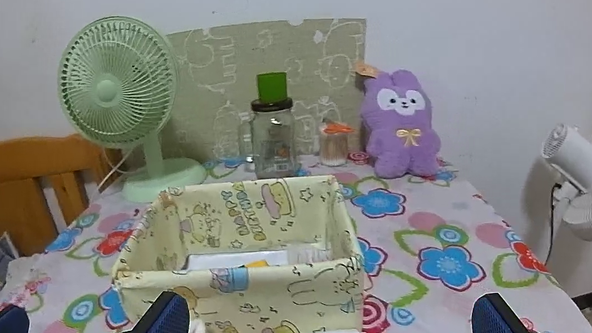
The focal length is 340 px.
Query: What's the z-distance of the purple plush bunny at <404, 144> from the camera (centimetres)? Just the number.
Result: 57.7
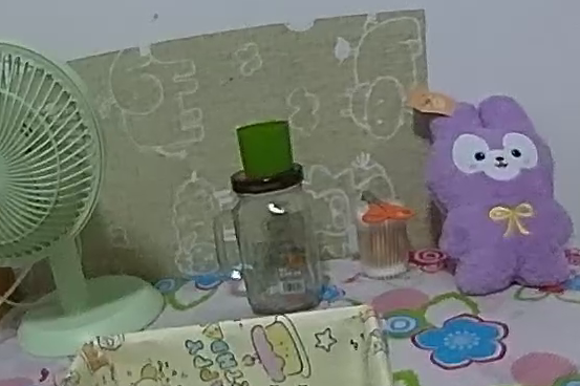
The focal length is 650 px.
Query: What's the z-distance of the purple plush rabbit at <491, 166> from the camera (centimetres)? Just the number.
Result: 63.8
